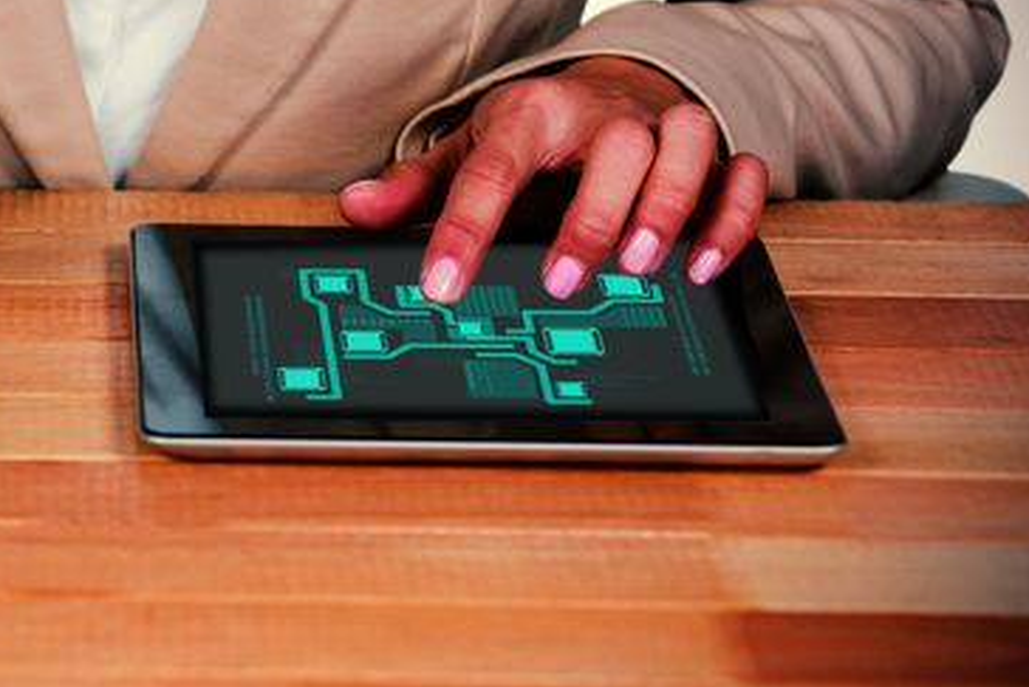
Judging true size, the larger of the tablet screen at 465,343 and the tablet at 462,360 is the tablet.
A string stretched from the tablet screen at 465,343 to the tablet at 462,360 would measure 1 cm.
